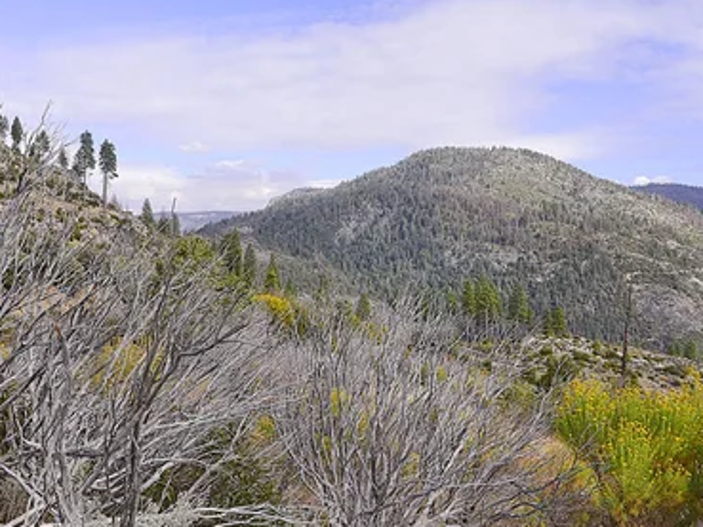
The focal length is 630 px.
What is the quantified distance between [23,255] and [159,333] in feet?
14.1

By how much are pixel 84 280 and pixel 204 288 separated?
4.85ft

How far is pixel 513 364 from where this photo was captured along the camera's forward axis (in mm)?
7756

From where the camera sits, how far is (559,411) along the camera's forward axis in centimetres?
790

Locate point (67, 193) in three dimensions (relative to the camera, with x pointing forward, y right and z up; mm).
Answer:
(7037, -3278, 810)

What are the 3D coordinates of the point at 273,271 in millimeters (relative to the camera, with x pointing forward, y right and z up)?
(44560, -5604, -523)

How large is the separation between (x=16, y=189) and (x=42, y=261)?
806 mm

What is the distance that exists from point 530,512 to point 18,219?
576cm

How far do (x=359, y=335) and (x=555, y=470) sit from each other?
291 centimetres

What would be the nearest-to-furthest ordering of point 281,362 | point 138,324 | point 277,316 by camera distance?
point 138,324
point 281,362
point 277,316

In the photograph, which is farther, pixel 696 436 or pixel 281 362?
pixel 281 362

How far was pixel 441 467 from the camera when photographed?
19.9 ft

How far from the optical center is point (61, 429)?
2393 millimetres

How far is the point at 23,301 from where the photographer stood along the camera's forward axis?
18.4 ft

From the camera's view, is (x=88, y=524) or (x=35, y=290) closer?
(x=88, y=524)

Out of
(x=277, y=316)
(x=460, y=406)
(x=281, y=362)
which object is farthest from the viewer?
(x=277, y=316)

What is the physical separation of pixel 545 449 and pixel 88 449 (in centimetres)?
641

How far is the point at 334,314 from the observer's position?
7384mm

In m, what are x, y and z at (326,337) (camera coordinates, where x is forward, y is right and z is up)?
(6.66, -0.27, -0.78)

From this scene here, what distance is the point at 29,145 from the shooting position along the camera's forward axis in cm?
557

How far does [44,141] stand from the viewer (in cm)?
571

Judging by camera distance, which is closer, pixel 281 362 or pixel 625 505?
pixel 625 505

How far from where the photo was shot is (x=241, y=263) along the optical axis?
34150 mm
